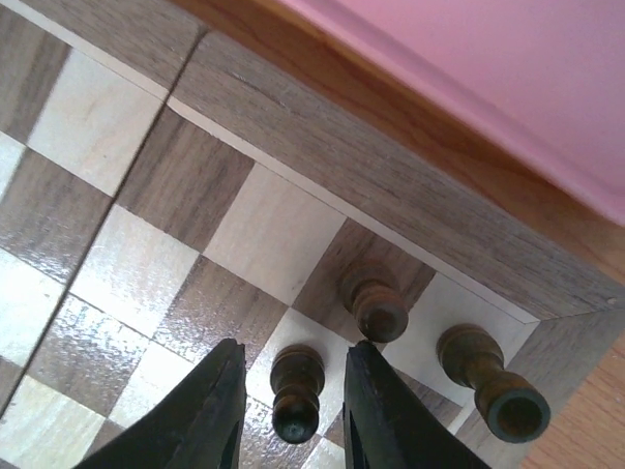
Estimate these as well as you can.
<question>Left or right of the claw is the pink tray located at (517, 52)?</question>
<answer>Going by the photo, right.</answer>
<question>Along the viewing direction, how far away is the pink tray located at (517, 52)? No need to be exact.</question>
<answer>About 5 inches.</answer>
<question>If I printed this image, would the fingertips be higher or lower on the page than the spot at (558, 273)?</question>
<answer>In the image, the fingertips appear lower than the spot at (558, 273).</answer>
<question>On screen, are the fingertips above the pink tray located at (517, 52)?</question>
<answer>No.</answer>
